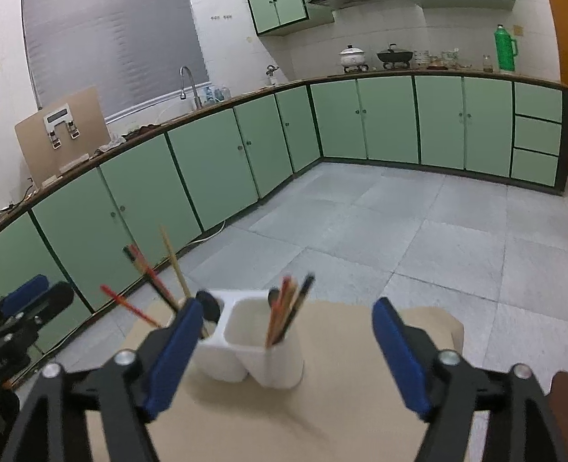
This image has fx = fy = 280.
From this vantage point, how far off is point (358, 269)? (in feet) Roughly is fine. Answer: roughly 4 feet
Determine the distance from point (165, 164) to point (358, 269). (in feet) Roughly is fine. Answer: roughly 4 feet
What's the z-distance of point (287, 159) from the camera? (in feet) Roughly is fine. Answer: roughly 7 feet
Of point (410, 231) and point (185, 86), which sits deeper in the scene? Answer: point (185, 86)
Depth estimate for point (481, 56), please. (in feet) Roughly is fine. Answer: roughly 5 feet
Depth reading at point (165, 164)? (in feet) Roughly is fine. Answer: roughly 5 feet
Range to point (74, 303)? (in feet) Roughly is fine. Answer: roughly 4 feet
